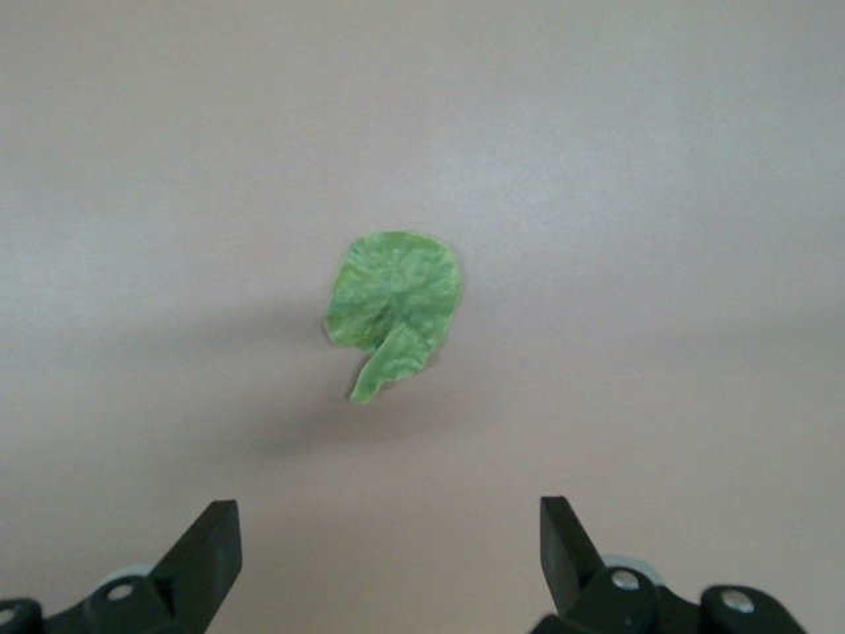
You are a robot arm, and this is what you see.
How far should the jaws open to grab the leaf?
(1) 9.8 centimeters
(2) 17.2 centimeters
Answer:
1
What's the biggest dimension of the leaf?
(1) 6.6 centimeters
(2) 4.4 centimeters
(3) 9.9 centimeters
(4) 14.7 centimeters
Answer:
4
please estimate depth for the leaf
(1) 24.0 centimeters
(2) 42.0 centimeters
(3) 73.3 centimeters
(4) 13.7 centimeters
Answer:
2
